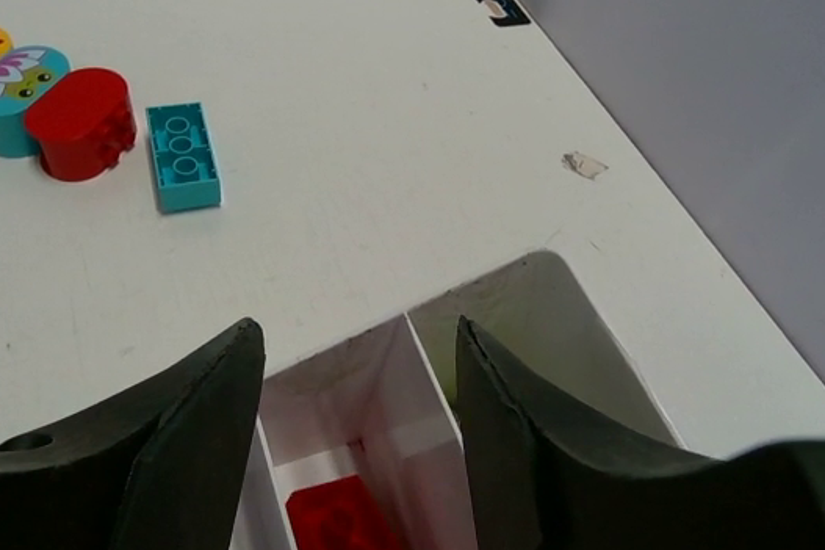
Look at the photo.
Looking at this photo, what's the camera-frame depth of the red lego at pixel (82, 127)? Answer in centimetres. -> 32.4
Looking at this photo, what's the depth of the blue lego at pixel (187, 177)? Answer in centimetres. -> 33.2
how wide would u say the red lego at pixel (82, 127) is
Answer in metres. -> 0.053
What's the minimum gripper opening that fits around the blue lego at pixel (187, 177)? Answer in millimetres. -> 32
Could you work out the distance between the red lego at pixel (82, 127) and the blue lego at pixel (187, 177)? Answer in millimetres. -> 60
